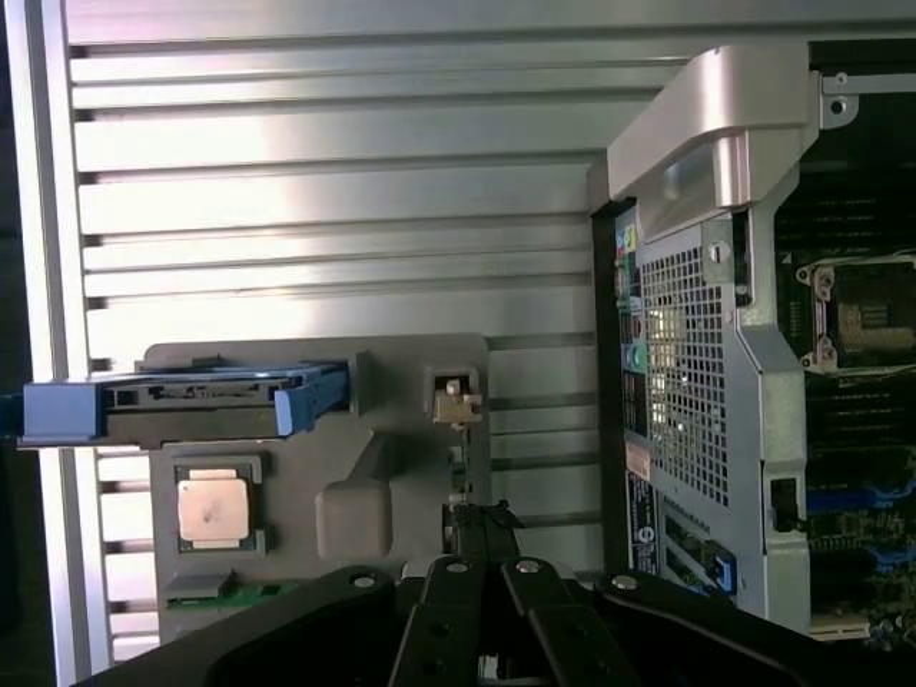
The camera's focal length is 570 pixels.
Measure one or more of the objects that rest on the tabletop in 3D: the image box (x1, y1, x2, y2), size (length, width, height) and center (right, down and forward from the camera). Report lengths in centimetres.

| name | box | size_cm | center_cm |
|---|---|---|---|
| silver computer case | [590, 43, 822, 631] | [22.8, 4.6, 16.9] | [11.2, 0.7, 28.6] |

